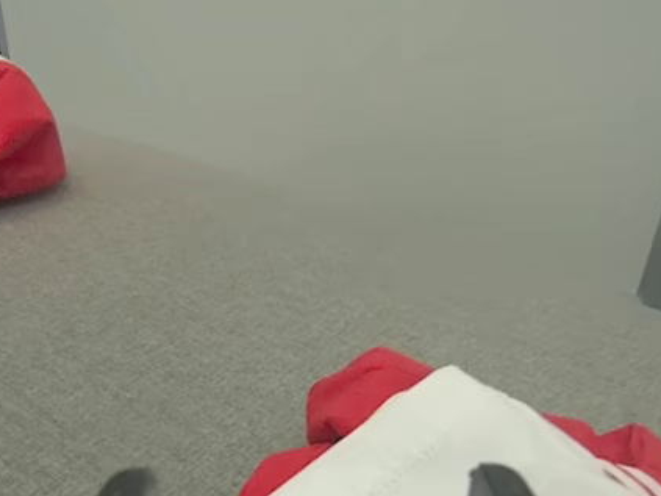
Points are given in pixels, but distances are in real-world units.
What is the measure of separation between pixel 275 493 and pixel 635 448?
0.116 meters

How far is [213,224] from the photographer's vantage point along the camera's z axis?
16.18 inches

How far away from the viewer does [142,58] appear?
0.942m

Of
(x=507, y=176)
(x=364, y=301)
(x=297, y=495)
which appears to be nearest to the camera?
(x=297, y=495)

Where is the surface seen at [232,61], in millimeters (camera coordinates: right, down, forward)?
(-104, -189, 860)

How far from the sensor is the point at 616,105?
2.074 ft

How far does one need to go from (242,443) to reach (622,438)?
0.393ft

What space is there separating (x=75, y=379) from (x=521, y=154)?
50.4cm

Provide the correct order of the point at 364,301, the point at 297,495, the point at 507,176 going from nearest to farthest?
the point at 297,495, the point at 364,301, the point at 507,176

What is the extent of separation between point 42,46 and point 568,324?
0.900 m

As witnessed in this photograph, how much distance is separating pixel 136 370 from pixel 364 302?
0.107 m

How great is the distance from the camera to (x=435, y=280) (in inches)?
14.42

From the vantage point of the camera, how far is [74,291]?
1.081 feet

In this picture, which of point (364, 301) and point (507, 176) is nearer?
point (364, 301)

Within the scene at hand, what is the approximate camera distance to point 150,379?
0.887 ft

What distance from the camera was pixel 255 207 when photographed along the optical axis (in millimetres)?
446

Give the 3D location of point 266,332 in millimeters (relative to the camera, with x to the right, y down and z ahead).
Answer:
(-26, 33, 305)

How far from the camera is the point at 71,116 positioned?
1.050m

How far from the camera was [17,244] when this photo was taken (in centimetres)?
37.1

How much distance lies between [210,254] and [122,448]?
150 mm

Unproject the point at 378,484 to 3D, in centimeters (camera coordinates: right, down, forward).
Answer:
(1.2, 5.6, 17.7)
